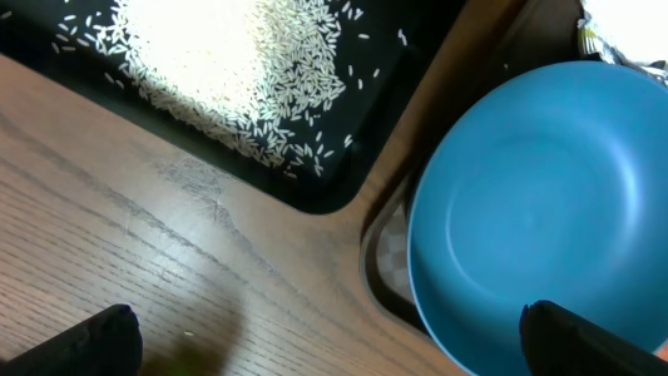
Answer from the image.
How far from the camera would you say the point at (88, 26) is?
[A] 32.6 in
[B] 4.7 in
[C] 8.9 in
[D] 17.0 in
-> [C]
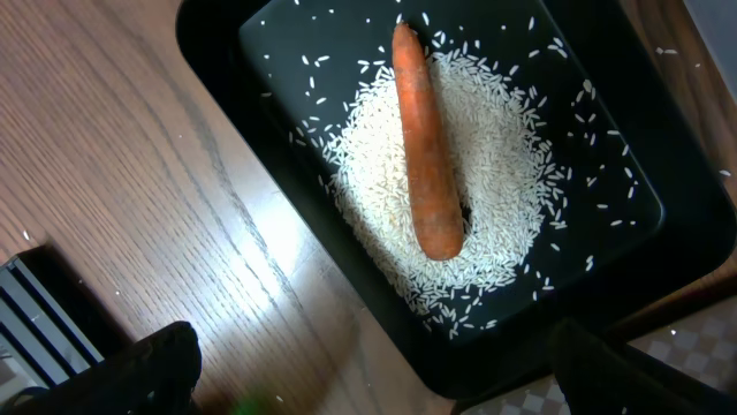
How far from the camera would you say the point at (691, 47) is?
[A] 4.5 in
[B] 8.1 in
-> [B]
